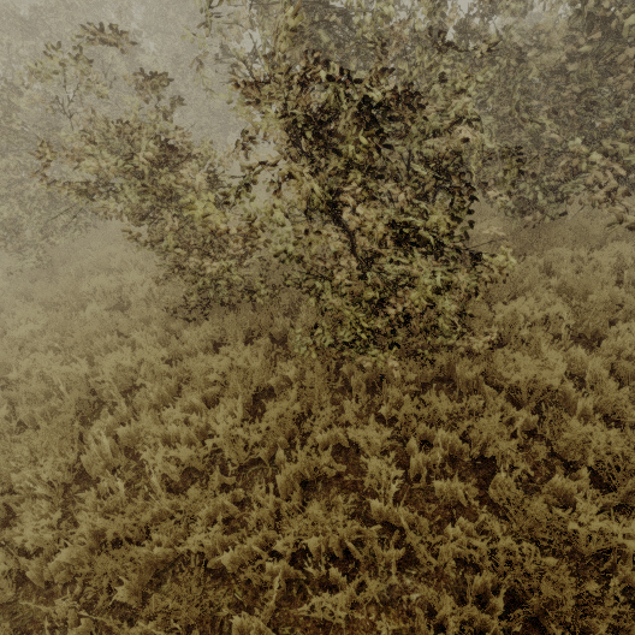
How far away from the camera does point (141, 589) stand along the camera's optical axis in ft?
11.9

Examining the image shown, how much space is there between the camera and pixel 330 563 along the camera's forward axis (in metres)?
3.62

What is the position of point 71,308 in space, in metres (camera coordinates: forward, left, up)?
(7.42, 4.66, 0.19)

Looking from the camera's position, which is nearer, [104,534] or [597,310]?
[104,534]

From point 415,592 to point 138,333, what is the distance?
17.1 ft

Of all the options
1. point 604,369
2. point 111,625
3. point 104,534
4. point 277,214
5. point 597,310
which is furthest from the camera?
point 597,310

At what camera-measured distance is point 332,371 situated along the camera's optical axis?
5.33m

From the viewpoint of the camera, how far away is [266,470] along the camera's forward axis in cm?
443

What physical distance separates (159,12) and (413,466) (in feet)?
41.6

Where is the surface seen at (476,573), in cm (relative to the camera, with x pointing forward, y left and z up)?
(342, -140, -223)

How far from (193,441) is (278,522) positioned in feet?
4.75

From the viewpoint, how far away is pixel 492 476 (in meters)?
4.07

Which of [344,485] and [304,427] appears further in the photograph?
[304,427]

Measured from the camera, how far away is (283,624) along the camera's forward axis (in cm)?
330

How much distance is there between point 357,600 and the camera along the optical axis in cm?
331

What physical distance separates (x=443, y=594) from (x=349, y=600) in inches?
31.3

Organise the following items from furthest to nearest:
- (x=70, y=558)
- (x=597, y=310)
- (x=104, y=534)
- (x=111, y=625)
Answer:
(x=597, y=310), (x=104, y=534), (x=70, y=558), (x=111, y=625)

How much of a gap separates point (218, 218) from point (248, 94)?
41.6 inches

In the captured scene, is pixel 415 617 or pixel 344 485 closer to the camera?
pixel 415 617

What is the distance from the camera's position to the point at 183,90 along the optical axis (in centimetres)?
1076

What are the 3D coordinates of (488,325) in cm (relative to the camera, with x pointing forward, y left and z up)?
(576, -259, -11)

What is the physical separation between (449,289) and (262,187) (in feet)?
29.5

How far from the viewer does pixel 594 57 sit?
514cm
